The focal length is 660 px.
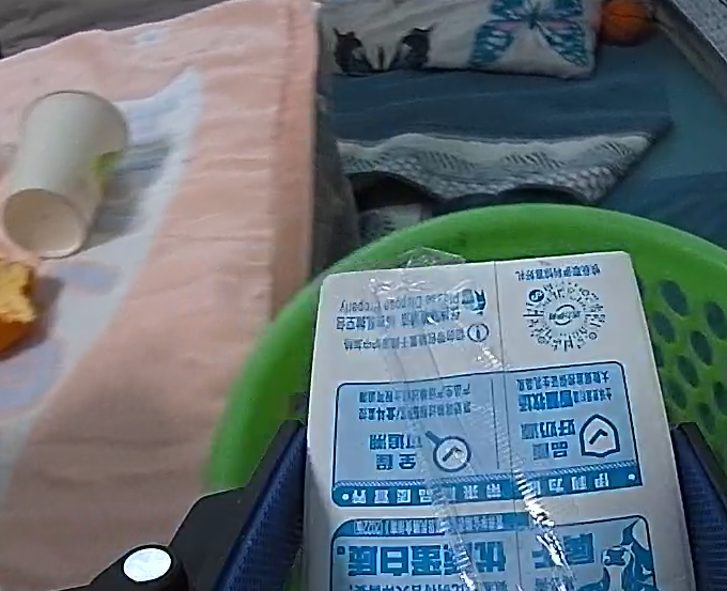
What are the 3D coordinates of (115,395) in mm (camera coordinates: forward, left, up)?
(275, 110, -44)

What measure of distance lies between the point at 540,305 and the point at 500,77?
96.3 centimetres

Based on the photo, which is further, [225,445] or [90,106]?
[90,106]

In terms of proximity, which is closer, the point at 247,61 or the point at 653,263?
the point at 653,263

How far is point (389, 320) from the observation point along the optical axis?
12.5cm

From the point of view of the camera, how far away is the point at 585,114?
0.887 meters

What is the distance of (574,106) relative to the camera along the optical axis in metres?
0.907

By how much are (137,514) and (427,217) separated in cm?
59.7

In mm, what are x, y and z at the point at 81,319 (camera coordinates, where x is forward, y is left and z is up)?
(314, 144, -13)

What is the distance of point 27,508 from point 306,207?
214 millimetres

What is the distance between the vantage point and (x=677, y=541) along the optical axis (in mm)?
90

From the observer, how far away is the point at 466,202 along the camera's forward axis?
783mm

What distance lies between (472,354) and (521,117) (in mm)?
861

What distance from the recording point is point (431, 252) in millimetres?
281

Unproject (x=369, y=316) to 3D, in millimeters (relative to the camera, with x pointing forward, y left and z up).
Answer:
(126, -1, -4)

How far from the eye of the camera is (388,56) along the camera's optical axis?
1.062 meters

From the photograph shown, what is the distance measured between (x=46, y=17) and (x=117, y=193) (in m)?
1.044

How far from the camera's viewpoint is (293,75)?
0.454 m

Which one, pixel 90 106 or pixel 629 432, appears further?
pixel 90 106

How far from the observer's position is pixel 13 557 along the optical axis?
226mm

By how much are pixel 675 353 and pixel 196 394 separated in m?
0.228

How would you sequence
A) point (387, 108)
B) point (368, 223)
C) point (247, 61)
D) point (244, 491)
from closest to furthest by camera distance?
point (244, 491), point (247, 61), point (368, 223), point (387, 108)

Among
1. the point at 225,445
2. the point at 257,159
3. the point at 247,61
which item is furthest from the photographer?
the point at 247,61
